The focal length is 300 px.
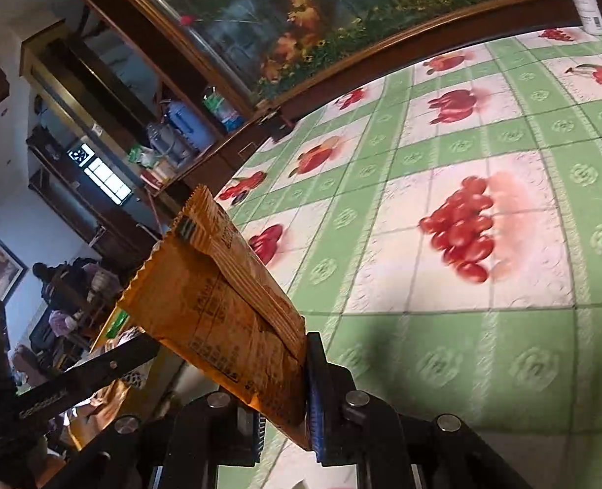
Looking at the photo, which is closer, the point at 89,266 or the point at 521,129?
the point at 521,129

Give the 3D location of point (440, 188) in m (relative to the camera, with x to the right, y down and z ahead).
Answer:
(0.106, -0.043, 0.212)

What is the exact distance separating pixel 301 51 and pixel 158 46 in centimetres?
86.3

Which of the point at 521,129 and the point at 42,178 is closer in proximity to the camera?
the point at 521,129

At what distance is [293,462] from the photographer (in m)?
0.13

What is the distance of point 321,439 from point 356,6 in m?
1.35

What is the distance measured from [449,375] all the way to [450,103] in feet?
1.00

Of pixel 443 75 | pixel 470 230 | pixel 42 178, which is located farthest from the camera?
pixel 42 178

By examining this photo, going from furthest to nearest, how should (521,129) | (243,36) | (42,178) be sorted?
(42,178)
(243,36)
(521,129)

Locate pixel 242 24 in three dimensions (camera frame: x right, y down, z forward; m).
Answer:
(-0.248, -1.023, 1.116)

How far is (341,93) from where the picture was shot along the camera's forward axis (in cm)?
117.2

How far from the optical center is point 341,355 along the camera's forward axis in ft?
0.55

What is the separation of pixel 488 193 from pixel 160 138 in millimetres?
1817

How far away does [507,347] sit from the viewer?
10.9 centimetres

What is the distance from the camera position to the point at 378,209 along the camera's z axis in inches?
9.62

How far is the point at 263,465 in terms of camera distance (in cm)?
13.8

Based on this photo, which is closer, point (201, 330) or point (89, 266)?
point (201, 330)

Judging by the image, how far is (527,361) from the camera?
0.10 meters

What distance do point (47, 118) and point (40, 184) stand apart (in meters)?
1.56

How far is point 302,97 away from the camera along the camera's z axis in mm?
1257

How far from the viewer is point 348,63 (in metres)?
1.05

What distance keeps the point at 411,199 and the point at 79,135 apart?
2.68 metres

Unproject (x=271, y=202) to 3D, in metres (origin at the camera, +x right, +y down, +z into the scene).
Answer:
(-0.038, -0.056, 0.400)
